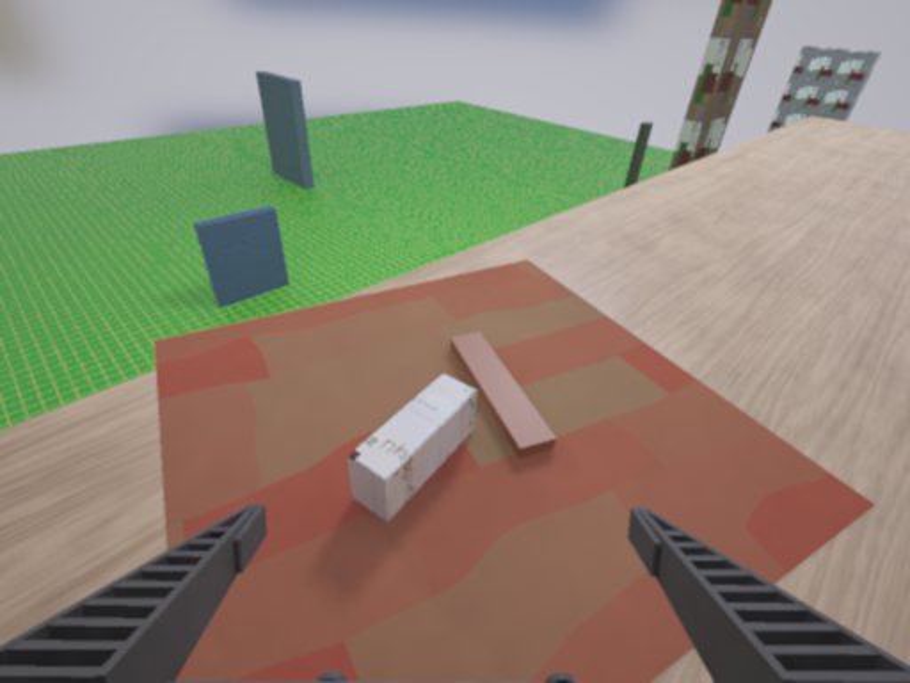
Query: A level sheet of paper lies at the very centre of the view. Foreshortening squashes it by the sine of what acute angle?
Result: 36°
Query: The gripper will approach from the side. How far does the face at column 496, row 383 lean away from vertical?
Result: 90°
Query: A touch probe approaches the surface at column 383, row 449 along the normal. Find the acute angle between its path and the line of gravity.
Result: 0°
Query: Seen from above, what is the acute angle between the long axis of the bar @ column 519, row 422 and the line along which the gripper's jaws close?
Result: 69°
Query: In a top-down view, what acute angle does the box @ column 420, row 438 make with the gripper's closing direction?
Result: 55°
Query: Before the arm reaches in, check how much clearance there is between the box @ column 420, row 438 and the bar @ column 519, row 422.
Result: 1.4 cm
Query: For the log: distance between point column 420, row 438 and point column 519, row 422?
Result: 6.4 cm
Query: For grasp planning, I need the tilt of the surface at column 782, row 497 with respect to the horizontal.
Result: 0°
